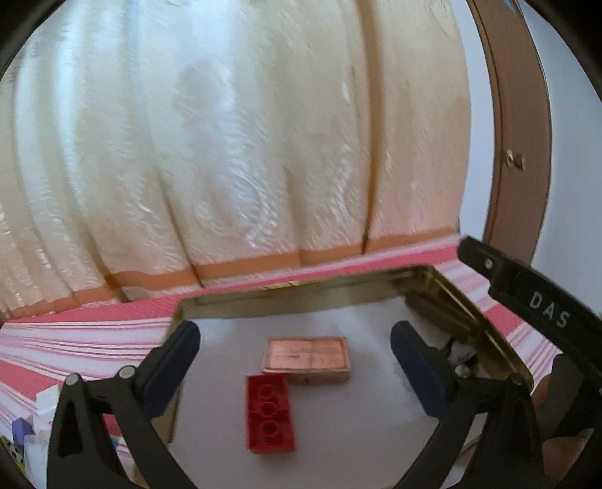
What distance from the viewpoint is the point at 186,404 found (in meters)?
0.155

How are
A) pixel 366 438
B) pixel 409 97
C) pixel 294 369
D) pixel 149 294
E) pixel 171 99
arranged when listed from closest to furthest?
pixel 366 438
pixel 294 369
pixel 171 99
pixel 409 97
pixel 149 294

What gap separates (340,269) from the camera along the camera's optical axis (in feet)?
1.115

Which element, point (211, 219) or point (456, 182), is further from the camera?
point (456, 182)

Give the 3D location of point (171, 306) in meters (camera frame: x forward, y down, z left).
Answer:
(0.285, 0.069, 0.172)

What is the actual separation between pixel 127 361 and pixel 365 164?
0.399m

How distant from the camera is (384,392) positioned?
0.159 m

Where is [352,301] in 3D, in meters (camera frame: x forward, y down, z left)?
(0.255, 0.051, -0.066)

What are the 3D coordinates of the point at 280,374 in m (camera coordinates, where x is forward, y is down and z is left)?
(0.164, 0.092, 0.011)

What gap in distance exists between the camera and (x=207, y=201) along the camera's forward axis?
269 millimetres

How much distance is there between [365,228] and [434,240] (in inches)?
6.92

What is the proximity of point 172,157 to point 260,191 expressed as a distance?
122mm

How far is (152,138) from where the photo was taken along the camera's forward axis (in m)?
0.216

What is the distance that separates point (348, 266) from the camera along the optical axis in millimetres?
347

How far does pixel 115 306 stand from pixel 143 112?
0.952 ft

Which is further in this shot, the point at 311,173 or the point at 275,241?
the point at 275,241

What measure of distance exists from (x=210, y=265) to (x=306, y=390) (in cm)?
22.1

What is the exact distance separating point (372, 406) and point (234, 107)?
1.045 feet

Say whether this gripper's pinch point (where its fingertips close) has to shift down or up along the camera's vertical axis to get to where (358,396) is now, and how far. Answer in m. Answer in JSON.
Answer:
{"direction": "down", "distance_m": 0.080}

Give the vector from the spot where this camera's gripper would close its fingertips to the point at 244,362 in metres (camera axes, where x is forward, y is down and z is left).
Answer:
(0.067, 0.065, 0.047)

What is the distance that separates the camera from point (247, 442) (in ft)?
0.363

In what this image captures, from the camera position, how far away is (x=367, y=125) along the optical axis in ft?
0.859

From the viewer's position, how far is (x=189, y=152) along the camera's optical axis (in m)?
0.234

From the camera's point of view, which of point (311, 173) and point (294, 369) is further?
point (311, 173)

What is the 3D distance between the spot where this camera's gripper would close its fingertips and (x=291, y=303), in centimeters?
11.5

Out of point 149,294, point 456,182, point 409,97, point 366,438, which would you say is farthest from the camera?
point 456,182

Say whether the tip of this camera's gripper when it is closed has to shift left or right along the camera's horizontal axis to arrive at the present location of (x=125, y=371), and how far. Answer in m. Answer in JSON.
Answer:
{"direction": "left", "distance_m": 0.062}
